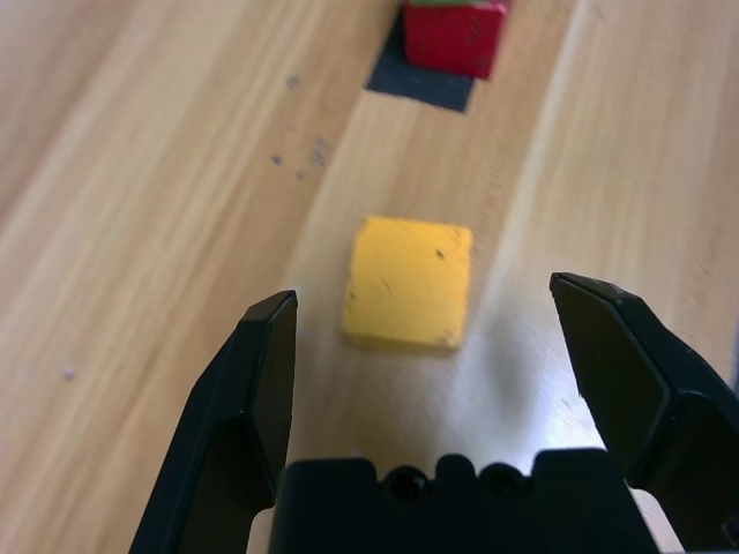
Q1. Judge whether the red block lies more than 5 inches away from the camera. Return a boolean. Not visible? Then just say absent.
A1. true

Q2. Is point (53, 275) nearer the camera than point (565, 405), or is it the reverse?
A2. point (565, 405)

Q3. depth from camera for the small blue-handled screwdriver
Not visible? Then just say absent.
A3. absent

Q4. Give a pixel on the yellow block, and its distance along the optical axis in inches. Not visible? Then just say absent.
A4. (410, 283), 6.7 inches

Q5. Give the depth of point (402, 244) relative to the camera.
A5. 6.9 inches

